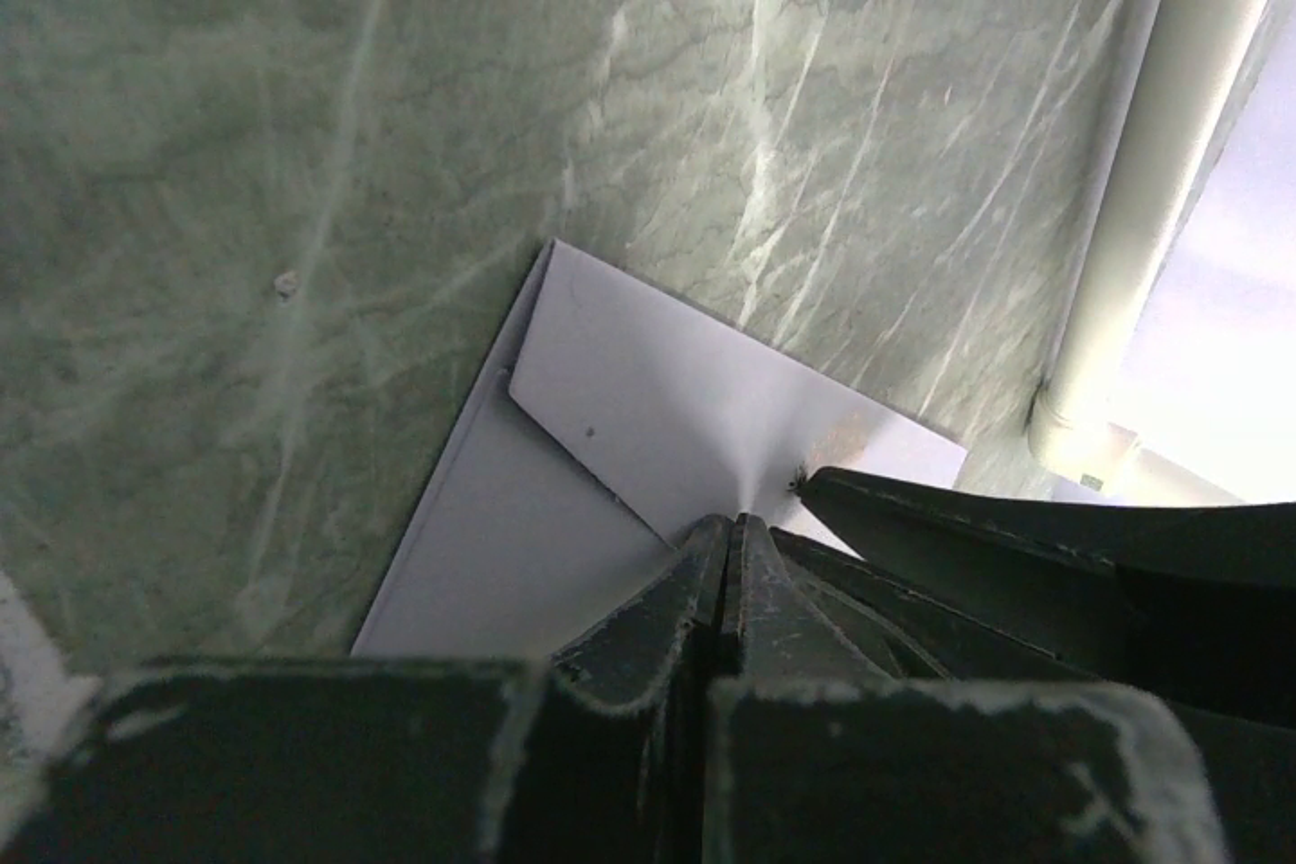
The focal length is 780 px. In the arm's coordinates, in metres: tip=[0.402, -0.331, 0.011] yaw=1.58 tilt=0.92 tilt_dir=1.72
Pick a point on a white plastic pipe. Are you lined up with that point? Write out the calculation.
White plastic pipe: at (1084, 449)
Spot straight below the gripper: (714, 518)
Error right in the image: about 0.225 m
Error up in the image: about -0.141 m (measured in the arm's xy plane; from this camera angle, the point appears above the landing spot)
Image right, in the arm's axes = (cos(yaw), sin(yaw)) = (cos(1.58), sin(1.58)) = (-0.009, 1.000)
Image up, in the arm's axes = (-sin(yaw), cos(yaw)) = (-1.000, -0.009)
Move = error right * image right + error up * image up = 0.225 * (-0.009, 1.000) + (-0.141) * (-1.000, -0.009) = (0.139, 0.226) m
Target = tip + move = (0.402, -0.331) + (0.139, 0.226) = (0.541, -0.105) m
Length of the move = sqrt(0.139^2 + 0.226^2) = 0.265 m
Lined up (within 0.02 m)? 0.265 >= 0.02, so no
